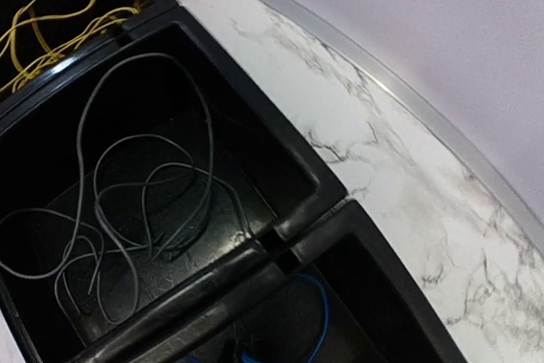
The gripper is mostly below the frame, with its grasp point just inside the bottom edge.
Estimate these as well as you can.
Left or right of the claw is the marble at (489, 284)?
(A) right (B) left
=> (A) right
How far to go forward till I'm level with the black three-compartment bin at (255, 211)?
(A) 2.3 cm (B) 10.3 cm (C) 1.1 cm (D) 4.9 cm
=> (B) 10.3 cm
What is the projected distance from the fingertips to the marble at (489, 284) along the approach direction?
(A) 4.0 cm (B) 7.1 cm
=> (B) 7.1 cm
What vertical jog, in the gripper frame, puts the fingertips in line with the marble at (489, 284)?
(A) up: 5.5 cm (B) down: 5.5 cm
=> (B) down: 5.5 cm
